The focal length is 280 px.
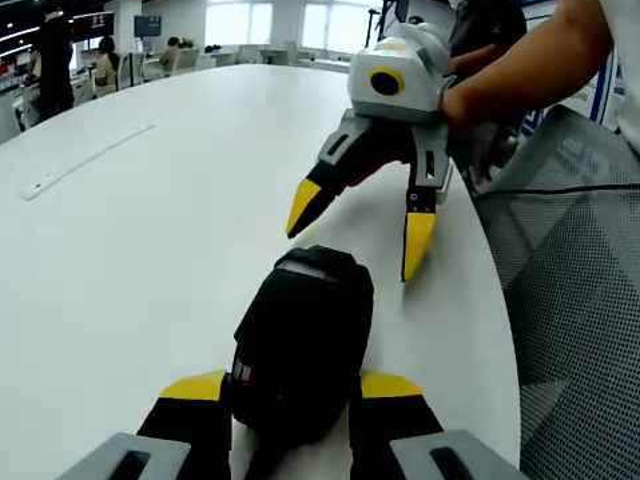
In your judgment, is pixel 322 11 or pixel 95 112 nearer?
pixel 95 112

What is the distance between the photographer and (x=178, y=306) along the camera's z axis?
0.176 meters

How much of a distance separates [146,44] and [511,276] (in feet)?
16.685

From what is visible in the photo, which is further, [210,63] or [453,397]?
[210,63]

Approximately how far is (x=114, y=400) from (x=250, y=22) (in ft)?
20.818

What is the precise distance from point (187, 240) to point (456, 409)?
24.5 centimetres

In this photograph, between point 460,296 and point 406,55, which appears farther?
point 460,296

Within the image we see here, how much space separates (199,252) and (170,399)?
160 mm

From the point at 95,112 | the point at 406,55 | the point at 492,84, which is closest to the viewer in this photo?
the point at 406,55

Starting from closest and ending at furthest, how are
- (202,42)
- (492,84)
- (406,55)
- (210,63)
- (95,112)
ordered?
(406,55) → (492,84) → (95,112) → (210,63) → (202,42)

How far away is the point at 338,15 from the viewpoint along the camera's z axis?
4.147 metres

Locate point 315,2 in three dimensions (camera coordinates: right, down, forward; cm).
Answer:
(0.4, -455.5, 403.8)

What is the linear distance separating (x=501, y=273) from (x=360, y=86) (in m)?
0.248

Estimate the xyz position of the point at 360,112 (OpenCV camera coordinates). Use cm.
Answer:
(3.7, -11.4, 23.6)

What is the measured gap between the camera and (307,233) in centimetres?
25.8

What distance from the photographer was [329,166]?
9.14 inches

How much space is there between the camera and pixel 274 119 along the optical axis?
52.1cm

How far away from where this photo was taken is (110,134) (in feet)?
1.362

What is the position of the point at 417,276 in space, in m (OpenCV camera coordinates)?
(0.084, 0.031, 0.232)

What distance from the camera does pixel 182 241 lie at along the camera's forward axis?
227 mm

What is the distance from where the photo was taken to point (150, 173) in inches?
12.23

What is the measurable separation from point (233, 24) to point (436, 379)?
649.7 cm

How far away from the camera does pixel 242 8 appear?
4.213 meters
